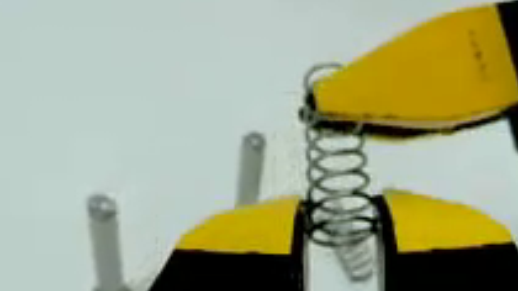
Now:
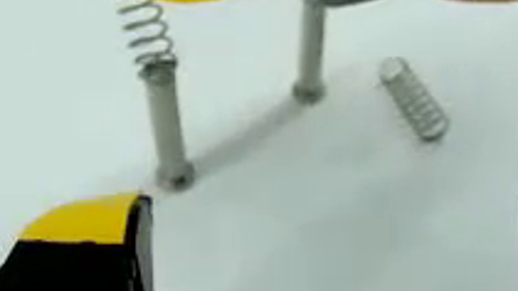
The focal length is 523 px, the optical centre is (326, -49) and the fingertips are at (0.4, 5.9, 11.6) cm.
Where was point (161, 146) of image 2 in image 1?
[100, 268]
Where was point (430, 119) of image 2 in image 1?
[361, 260]
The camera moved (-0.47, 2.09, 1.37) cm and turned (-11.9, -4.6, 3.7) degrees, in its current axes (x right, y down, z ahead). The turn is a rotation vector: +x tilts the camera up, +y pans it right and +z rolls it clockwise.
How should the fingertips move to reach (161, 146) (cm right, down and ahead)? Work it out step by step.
Match in image 1: (100, 268)
Lens distortion: too large to triangulate
Depth by eye ≈ 18.3 cm
Right of the camera ≈ -6.3 cm
Down from the camera ≈ 7.5 cm
From the fingertips = (right, down, depth) - fingertips = (-6.3, 7.5, 18.3) - (0.4, 5.9, 11.6) = (-6.7, 1.6, 6.7) cm
Between the fingers? no
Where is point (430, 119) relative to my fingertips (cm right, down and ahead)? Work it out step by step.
Match in image 1: (361, 260)
Lens distortion: too large to triangulate
Depth by eye ≈ 23.4 cm
Right of the camera ≈ 4.9 cm
Down from the camera ≈ 7.9 cm
From the fingertips = (right, down, depth) - fingertips = (4.9, 7.9, 23.4) - (0.4, 5.9, 11.6) = (4.5, 2.0, 11.8) cm
Between the fingers? no
